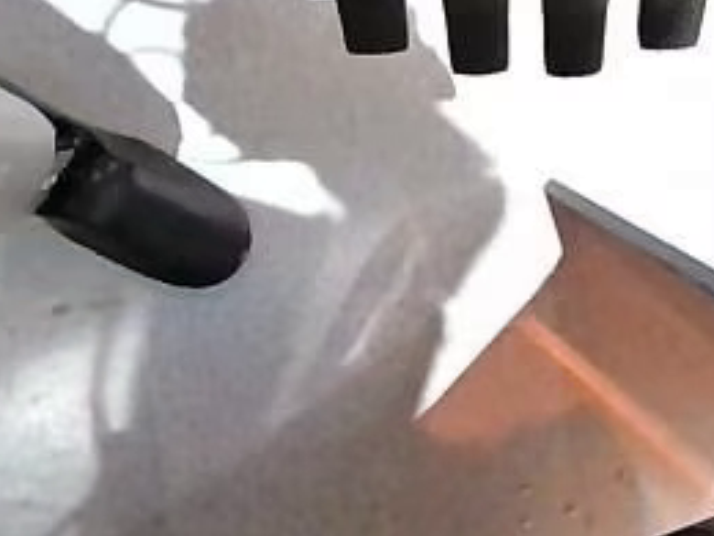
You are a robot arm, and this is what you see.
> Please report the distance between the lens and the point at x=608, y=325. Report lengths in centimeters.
56.7cm
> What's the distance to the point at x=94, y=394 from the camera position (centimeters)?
52.2cm
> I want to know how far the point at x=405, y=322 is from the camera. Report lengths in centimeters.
54.6cm
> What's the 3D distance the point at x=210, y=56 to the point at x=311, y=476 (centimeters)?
24.7cm
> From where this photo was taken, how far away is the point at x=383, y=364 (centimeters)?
54.6cm
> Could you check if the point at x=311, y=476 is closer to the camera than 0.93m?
yes
